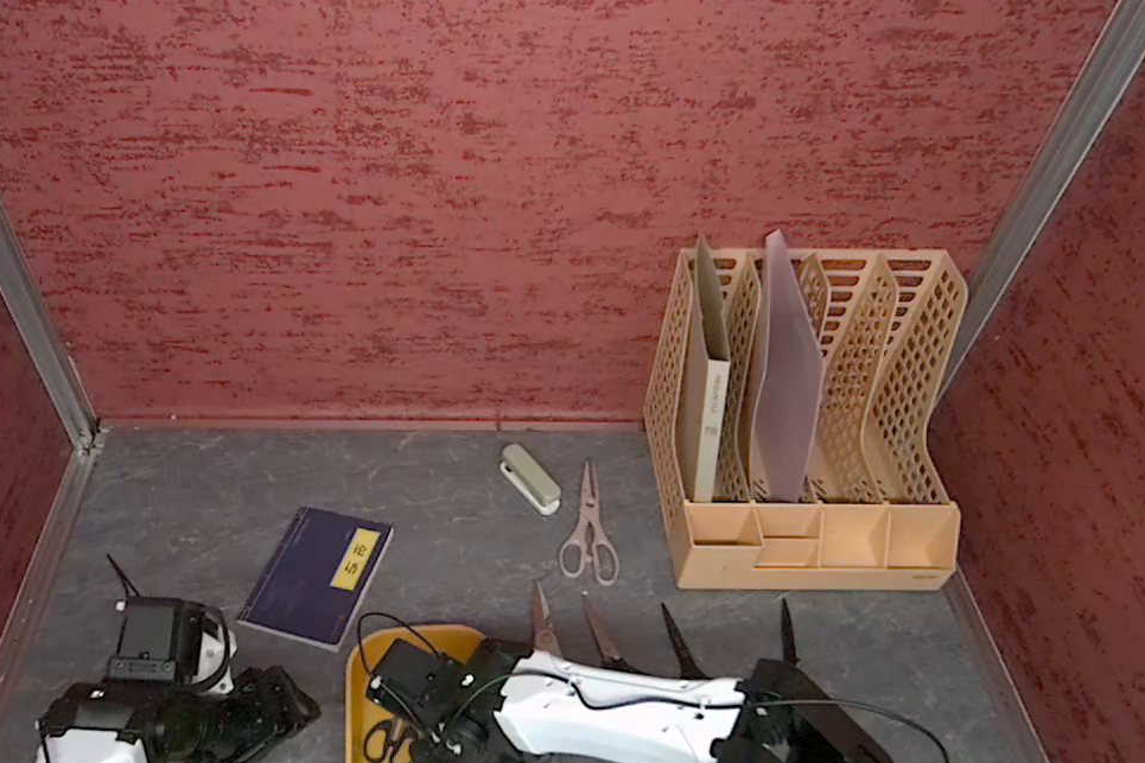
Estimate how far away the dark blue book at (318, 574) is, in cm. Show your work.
Actual size ≈ 13.2 cm
Edges: (272, 554), (365, 594)
Size in the image = sqrt((365 - 272)^2 + (594 - 554)^2) = 101 px
Focal length ≈ 860 px
Depth = focal length * actual size / size in the image = 860 * 13.2 / 101 = 112.4 cm
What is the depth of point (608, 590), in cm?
106.0
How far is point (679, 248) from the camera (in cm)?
104.6
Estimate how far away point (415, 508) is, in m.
1.145
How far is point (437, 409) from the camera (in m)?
1.249
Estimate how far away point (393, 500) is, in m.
1.152
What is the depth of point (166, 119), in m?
0.921
